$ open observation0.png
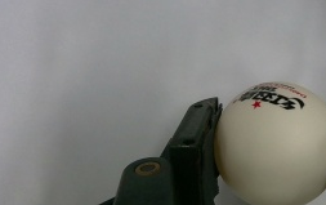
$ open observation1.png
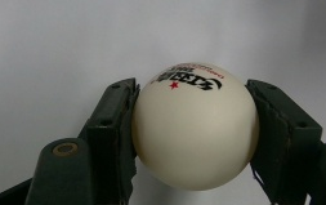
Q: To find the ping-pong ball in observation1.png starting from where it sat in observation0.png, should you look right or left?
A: left
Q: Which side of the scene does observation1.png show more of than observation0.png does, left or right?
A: right
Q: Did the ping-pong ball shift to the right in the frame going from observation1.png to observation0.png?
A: yes
